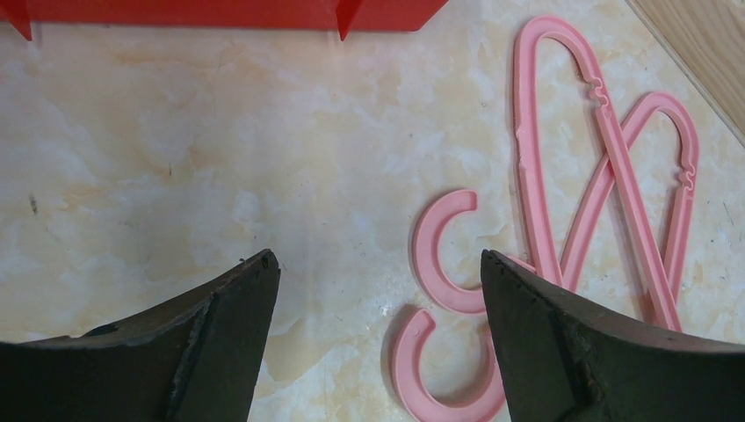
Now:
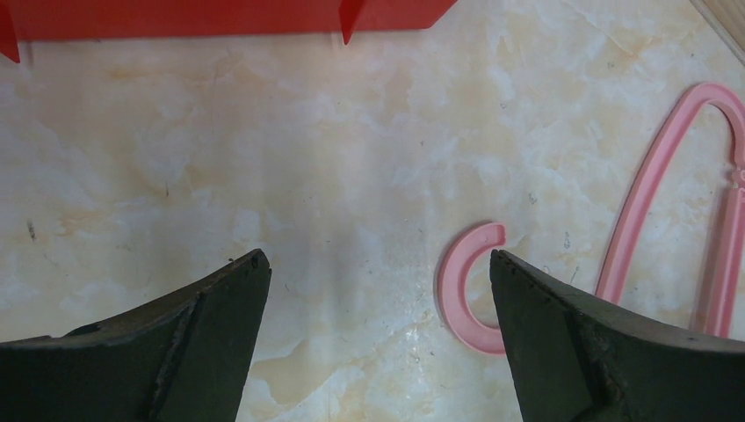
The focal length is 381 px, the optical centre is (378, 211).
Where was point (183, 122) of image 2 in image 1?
[187, 106]
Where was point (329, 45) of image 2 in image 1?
[325, 42]
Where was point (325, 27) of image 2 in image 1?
[322, 25]
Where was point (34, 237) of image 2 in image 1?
[36, 211]
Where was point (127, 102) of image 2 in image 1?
[133, 85]
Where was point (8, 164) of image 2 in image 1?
[12, 139]
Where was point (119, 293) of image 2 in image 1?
[119, 268]
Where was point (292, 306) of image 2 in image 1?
[290, 285]
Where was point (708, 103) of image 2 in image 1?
[658, 110]
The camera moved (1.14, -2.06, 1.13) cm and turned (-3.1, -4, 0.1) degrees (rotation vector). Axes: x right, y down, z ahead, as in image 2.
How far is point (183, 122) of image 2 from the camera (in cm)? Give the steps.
In image 1: (187, 106)
Lens distortion: small
With the camera's turn undone = (187, 106) rotated by (3.1, 4, -0.1) degrees = (216, 88)
Disparity in y = 88 − 122 = -34 px
Pixels from centre = 88 − 211 = -123 px
Depth = (focal length × move down − pixels from centre × move ahead) / disparity = (381 × (-2.06) − (-123) × 1.13) / (-34) = (-784.86 − (-138.99)) / (-34) = -645.87 / (-34) = 19.0 cm
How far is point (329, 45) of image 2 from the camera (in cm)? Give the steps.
In image 1: (325, 42)
Lens distortion: small
With the camera's turn undone = (325, 42) rotated by (3.1, 4, -0.1) degrees = (351, 18)
Disparity in y = 18 − 45 = -27 px
Pixels from centre = 18 − 211 = -193 px
Depth = (focal length × move down − pixels from centre × move ahead) / disparity = (381 × (-2.06) − (-193) × 1.13) / (-27) = (-784.86 − (-218.09)) / (-27) = -566.77 / (-27) = 21.0 cm
